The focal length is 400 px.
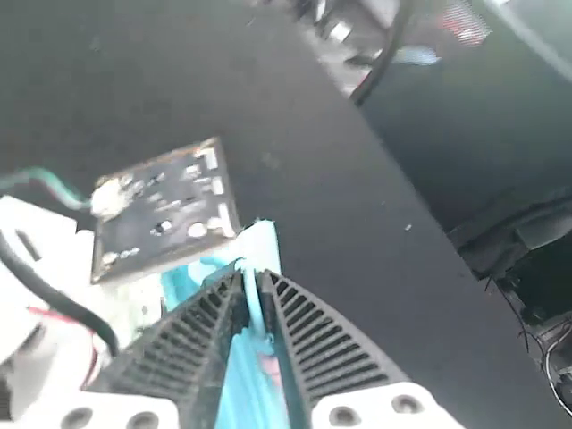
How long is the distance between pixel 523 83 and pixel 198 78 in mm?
444

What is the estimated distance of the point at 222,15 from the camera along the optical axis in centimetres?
55.4

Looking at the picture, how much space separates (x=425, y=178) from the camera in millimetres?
719

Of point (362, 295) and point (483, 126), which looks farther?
point (483, 126)

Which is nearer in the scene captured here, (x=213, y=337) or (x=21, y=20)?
(x=213, y=337)

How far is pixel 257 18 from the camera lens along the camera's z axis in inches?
22.88

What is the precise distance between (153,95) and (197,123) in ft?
0.181

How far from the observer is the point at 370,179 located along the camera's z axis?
1.591ft

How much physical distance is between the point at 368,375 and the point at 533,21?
65.8cm

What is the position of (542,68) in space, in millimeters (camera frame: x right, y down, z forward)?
(338, -199, 549)

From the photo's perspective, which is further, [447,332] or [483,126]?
[483,126]

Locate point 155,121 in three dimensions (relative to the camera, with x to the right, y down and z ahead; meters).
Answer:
(-0.140, -0.096, 0.412)

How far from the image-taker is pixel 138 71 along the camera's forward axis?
44.0 centimetres

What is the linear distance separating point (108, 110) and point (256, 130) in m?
0.153

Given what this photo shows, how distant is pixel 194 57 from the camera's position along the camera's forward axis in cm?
48.7

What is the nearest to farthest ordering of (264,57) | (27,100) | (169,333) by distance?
(169,333) → (27,100) → (264,57)

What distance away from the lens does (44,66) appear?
397mm

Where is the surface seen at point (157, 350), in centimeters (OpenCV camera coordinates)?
(-3.2, 3.2, 9.6)

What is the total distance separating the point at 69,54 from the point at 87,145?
0.402ft

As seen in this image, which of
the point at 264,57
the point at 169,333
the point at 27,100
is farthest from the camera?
the point at 264,57

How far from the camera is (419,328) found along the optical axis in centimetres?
39.2

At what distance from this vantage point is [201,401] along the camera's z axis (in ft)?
0.287
